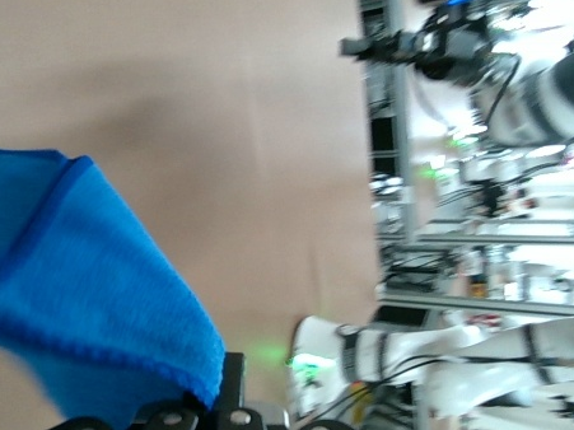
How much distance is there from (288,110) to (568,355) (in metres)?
0.715

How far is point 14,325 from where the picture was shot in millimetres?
186

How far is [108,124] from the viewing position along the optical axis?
632 millimetres

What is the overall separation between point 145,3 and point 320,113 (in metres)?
0.675

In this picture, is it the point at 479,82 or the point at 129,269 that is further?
the point at 479,82

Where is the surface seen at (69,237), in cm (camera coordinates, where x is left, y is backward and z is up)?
(9.9, -21.7, -1.0)

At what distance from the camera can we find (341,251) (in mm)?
1439

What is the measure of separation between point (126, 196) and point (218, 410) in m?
0.575

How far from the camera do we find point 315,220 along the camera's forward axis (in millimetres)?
1262

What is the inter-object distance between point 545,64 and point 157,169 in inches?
20.44

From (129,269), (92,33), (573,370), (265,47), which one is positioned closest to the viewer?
(129,269)

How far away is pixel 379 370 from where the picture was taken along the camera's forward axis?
107.9cm

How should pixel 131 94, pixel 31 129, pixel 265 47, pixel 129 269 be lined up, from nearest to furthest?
pixel 129 269
pixel 31 129
pixel 131 94
pixel 265 47

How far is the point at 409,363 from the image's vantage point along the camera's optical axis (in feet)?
3.485

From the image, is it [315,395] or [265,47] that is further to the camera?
[315,395]

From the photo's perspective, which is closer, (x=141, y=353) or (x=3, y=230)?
(x=141, y=353)

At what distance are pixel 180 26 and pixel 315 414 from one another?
3.041ft

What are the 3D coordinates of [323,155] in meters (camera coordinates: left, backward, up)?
(-0.096, -1.323, 0.157)

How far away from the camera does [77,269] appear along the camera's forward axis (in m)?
0.207

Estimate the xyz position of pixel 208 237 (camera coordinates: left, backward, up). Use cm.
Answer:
(13.5, -83.5, -3.8)

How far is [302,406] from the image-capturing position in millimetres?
1155

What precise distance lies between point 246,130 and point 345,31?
0.716 m

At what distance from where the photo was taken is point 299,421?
1.171 meters
